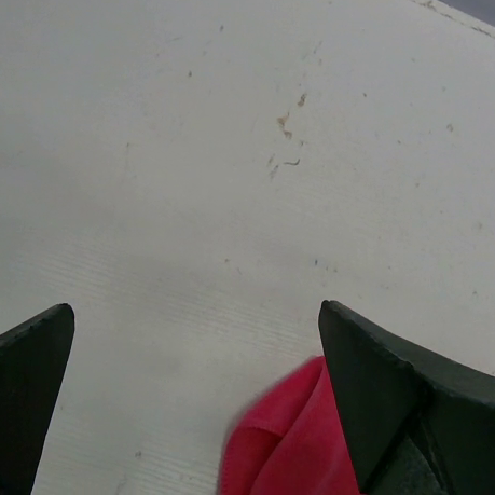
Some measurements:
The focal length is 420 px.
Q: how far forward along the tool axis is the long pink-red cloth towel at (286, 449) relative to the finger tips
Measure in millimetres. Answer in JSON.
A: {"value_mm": 8}
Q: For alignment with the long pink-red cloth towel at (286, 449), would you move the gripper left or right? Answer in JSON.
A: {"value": "right"}
